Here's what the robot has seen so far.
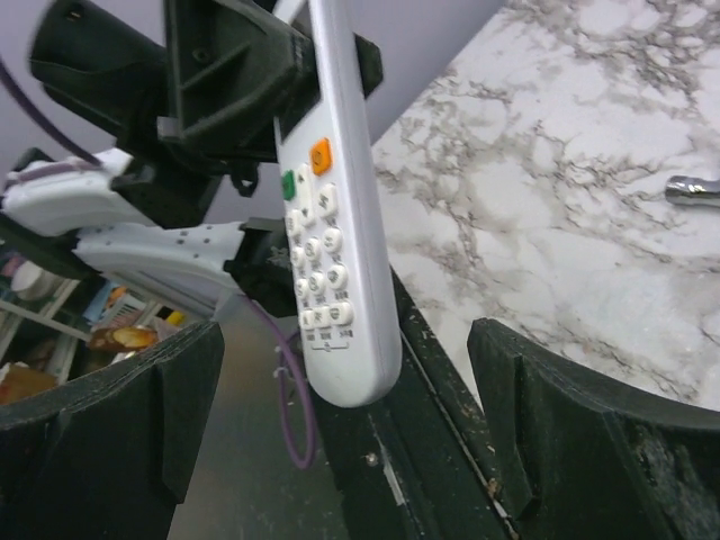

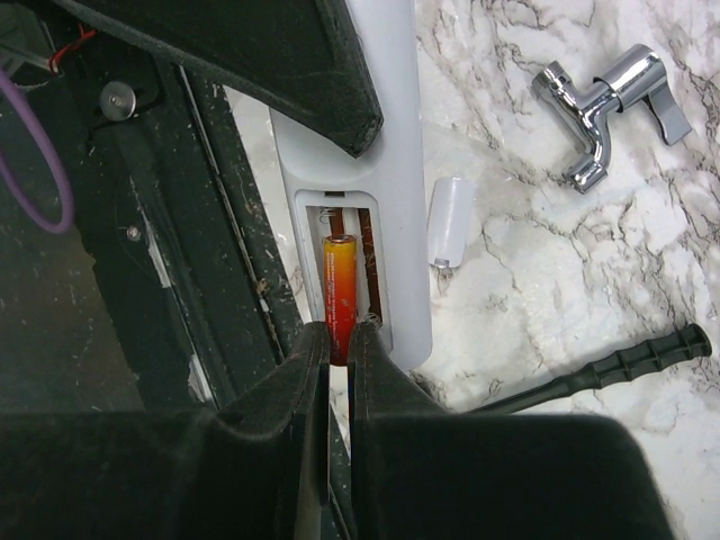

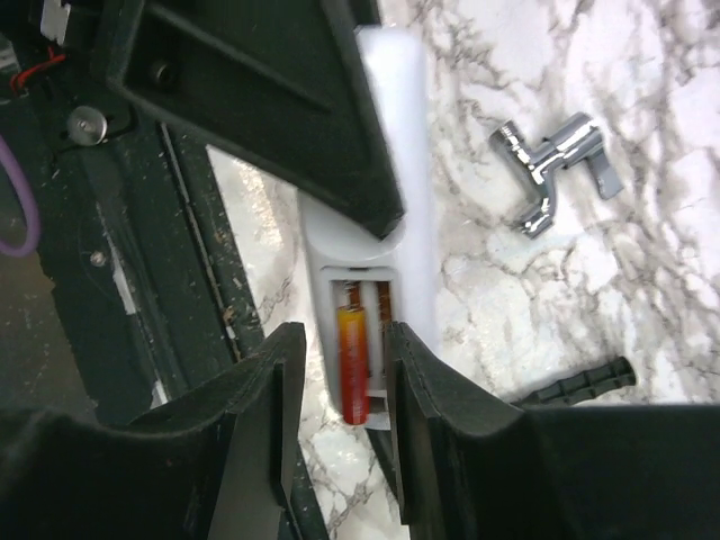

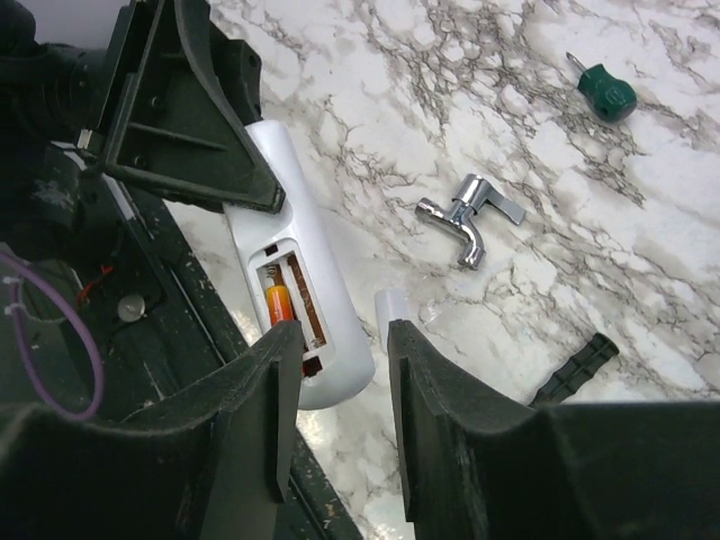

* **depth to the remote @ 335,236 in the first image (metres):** 0.128
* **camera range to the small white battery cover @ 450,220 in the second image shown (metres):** 0.309
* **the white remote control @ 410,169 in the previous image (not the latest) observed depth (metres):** 0.133
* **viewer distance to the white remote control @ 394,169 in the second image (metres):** 0.121
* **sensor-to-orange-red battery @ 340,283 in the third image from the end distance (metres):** 0.135
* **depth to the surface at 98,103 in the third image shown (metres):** 0.330
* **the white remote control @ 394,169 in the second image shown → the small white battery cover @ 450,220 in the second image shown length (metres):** 0.196
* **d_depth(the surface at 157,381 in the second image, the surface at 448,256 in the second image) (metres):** 0.052
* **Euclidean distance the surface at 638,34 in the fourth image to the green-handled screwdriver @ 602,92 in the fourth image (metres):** 0.111
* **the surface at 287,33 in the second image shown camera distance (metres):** 0.100
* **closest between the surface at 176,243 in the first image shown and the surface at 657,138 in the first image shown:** surface at 657,138 in the first image shown
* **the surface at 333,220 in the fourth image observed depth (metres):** 0.449
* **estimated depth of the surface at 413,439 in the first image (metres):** 0.376
